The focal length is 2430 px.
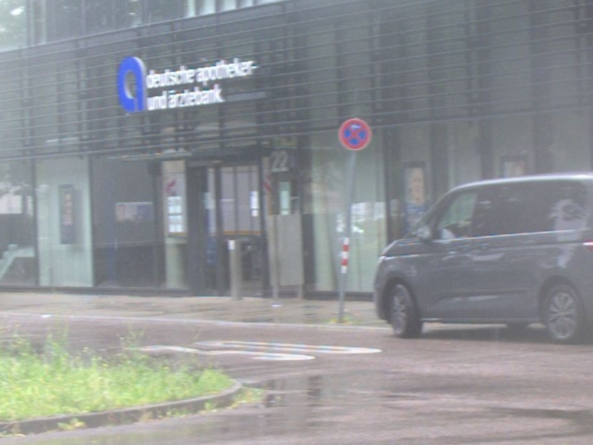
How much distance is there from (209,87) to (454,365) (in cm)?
1835

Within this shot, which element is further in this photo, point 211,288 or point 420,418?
point 211,288

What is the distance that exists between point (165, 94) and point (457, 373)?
812 inches

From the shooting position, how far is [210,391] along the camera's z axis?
20.9 m

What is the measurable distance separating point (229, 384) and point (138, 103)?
2709cm

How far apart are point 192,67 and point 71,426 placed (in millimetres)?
25684

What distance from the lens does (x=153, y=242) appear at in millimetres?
52614

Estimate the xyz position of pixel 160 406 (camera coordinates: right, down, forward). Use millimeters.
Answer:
(-1099, 1486, 19745)

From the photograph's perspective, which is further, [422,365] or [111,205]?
[111,205]

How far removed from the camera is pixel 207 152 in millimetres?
43921

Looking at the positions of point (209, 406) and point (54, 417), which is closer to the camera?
point (54, 417)

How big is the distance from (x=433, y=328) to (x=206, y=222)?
22.1 metres

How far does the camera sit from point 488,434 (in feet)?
57.5

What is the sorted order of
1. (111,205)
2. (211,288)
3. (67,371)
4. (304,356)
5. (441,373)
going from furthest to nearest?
(111,205), (211,288), (304,356), (441,373), (67,371)

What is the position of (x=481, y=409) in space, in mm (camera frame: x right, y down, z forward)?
(1485, 1496, 19648)

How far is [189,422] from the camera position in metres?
19.4

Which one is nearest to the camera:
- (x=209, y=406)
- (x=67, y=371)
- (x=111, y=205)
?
(x=209, y=406)

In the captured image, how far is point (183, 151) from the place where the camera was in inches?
2020

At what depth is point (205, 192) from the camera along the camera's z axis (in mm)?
51246

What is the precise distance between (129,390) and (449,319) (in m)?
9.58

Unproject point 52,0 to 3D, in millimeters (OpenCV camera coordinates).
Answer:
(-1921, -1736, 19105)

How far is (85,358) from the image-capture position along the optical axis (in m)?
21.3

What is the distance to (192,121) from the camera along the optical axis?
44060mm
